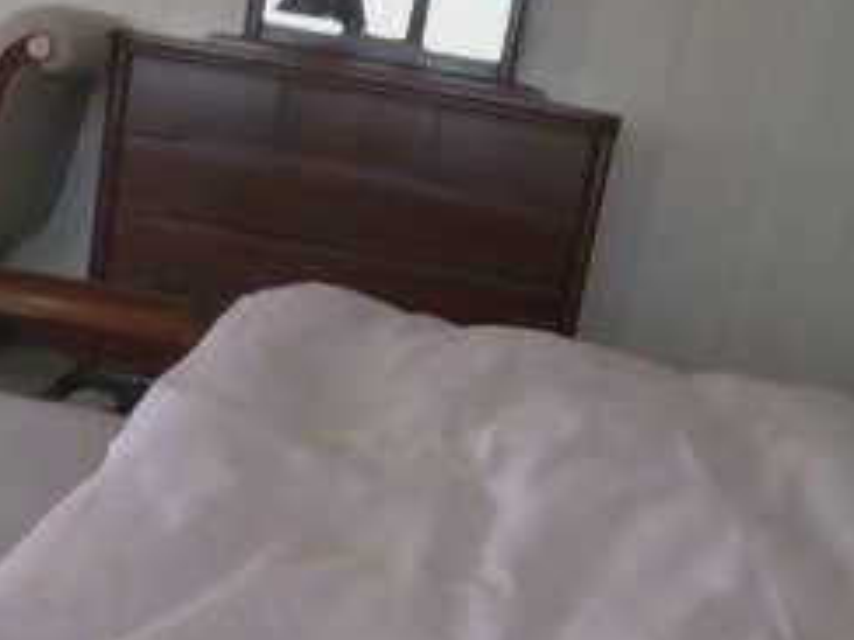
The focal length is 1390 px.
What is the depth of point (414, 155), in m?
3.09
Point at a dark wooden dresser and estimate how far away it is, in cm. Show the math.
Position in the image: (260, 166)
Endpoints: (102, 158), (595, 216)
Size in the image = √((595 - 102)² + (216 - 158)²) = 496 px
Real size ≈ 112.3 cm
Distance = focal length × real size / size in the image = 1390 × 112.3 / 496 = 314.7 cm
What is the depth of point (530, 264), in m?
3.14
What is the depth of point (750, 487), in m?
1.19
